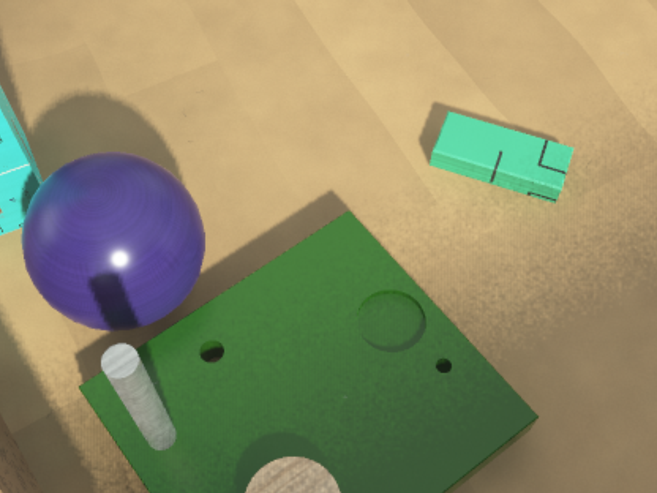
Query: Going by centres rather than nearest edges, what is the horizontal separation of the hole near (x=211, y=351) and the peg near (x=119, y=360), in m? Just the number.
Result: 0.036
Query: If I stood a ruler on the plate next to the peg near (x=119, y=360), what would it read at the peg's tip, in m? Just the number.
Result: 0.070
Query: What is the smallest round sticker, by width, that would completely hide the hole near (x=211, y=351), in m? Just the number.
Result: 0.009
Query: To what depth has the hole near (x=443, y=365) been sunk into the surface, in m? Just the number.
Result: 0.008
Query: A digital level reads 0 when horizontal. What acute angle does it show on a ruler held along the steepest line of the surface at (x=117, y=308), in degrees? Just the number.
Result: 77
